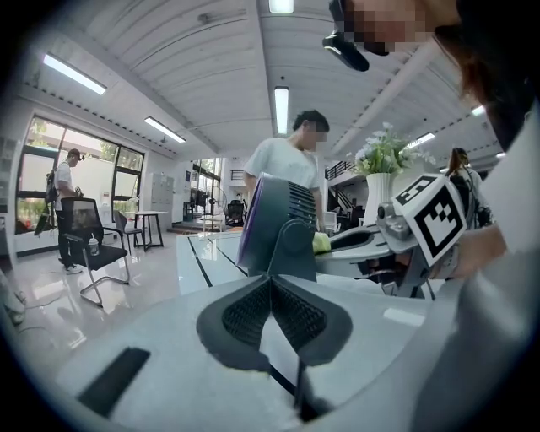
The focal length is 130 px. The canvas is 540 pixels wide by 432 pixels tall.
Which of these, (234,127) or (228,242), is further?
(234,127)

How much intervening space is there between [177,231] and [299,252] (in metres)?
4.731

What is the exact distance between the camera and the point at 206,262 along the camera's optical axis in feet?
0.918

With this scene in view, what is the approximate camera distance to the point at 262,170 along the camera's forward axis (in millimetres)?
750

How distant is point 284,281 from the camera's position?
8.1 cm

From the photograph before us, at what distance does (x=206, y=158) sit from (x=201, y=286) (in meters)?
5.027

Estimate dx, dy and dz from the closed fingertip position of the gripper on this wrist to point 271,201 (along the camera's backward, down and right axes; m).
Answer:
(-0.027, -0.065, -0.006)

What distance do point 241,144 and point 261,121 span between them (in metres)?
1.327

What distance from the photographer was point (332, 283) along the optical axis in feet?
0.694

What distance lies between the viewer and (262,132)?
117.88 inches

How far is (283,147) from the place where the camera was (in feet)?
2.452

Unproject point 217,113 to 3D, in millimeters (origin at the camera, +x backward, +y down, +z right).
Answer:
(-2193, -2102, -1118)

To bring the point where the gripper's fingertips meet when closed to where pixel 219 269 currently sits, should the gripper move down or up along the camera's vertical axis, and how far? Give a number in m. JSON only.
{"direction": "down", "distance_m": 0.073}

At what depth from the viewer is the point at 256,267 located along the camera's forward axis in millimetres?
138

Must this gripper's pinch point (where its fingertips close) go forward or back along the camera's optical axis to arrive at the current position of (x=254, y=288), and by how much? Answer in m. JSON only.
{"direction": "back", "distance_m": 0.030}

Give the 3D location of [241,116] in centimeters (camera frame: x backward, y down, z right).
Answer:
(-237.5, -209.1, -61.5)

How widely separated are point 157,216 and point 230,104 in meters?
2.700

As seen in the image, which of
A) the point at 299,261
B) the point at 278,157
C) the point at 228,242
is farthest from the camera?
the point at 278,157

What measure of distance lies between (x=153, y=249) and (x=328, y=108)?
4586 mm

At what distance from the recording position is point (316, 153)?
3758mm

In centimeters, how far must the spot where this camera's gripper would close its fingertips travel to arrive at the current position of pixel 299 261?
3.2

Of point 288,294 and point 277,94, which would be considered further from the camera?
point 277,94

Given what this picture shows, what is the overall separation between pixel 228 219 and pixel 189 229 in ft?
4.989

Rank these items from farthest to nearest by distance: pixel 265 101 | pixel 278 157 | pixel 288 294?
1. pixel 265 101
2. pixel 278 157
3. pixel 288 294

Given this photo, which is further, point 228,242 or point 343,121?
point 343,121

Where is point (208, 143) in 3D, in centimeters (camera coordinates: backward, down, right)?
(-333.8, -207.8, -183.2)

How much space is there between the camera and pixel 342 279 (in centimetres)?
21.9
